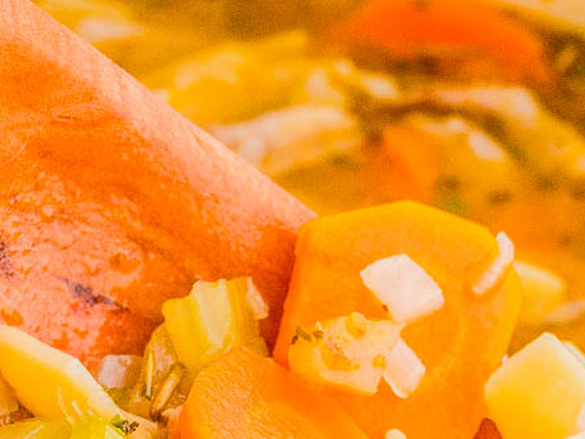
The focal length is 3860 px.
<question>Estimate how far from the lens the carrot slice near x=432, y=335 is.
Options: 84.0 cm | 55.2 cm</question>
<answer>55.2 cm</answer>
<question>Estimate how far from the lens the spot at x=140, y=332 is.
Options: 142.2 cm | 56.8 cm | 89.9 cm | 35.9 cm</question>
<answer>56.8 cm</answer>
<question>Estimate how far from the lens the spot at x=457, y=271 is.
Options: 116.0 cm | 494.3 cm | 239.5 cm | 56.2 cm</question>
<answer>56.2 cm</answer>
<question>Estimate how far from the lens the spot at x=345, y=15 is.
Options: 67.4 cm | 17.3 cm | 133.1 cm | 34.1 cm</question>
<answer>67.4 cm</answer>
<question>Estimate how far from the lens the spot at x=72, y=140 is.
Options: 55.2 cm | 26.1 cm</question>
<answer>55.2 cm</answer>
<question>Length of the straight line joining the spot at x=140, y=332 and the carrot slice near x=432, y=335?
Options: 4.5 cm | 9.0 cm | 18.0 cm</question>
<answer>4.5 cm</answer>
